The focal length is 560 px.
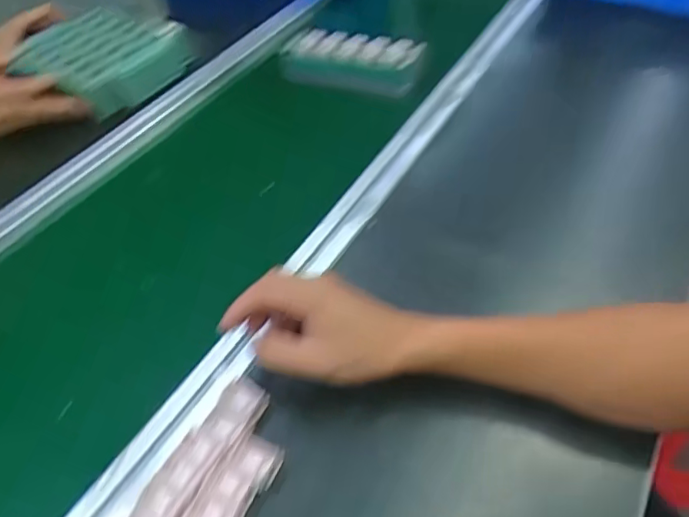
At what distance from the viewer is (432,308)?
50.39 inches

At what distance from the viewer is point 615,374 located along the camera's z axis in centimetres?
37.4

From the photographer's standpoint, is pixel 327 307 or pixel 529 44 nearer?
pixel 327 307

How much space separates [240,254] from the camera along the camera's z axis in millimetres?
923

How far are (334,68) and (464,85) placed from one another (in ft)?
0.590

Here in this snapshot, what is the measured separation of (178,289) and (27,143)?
29.7 centimetres

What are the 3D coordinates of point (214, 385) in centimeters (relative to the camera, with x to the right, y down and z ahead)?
(-10.0, 9.9, 43.1)

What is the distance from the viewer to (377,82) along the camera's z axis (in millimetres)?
765

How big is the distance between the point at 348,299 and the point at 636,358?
0.200 meters

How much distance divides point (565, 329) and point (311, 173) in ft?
2.018

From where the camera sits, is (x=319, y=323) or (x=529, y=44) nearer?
(x=319, y=323)

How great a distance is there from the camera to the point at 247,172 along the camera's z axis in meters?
0.914

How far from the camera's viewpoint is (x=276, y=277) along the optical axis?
0.429 m

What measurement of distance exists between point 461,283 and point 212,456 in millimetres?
969

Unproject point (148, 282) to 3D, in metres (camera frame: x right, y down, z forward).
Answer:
(-0.297, 0.037, 0.842)

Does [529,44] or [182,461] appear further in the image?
[529,44]

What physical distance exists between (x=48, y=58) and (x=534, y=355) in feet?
2.543

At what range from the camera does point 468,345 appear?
40.1cm

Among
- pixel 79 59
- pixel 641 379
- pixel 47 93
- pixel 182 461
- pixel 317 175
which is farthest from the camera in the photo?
pixel 317 175

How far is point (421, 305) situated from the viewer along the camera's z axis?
1280 mm

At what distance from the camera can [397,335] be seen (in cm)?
40.6

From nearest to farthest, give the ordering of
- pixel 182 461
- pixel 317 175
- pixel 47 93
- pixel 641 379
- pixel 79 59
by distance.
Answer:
pixel 641 379 < pixel 182 461 < pixel 47 93 < pixel 79 59 < pixel 317 175

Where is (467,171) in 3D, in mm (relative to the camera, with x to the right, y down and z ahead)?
(220, -154, 993)
